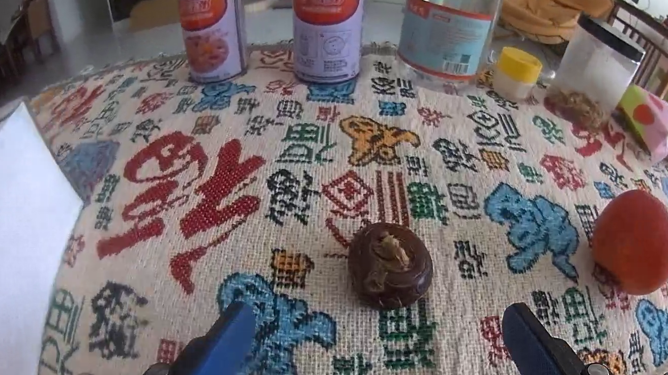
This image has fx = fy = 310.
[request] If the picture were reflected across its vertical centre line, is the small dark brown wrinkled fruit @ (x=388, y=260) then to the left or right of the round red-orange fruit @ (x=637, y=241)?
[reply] right
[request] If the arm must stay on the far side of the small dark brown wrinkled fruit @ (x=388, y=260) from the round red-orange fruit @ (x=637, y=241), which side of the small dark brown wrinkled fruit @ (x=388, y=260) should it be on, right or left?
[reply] left
